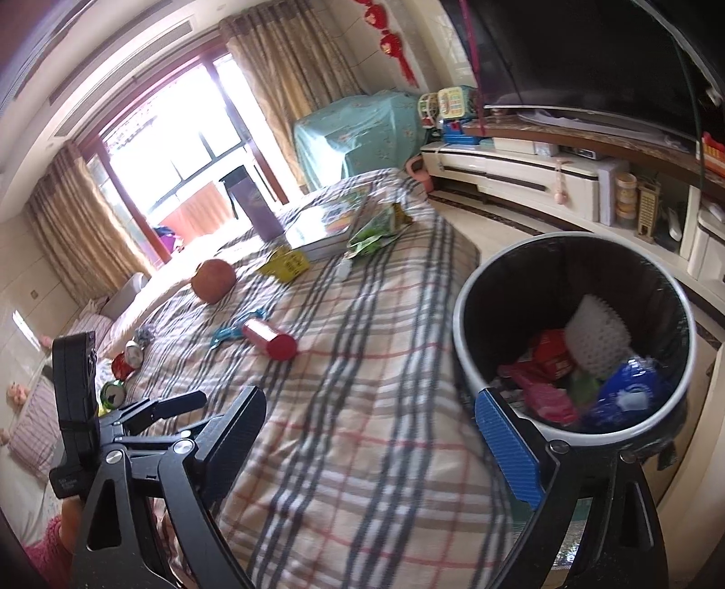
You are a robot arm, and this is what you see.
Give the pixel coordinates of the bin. (x=466, y=363)
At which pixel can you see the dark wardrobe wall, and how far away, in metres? I'd need a view that shows the dark wardrobe wall, and this one doesn't.
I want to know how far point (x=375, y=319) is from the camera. 0.268 metres.
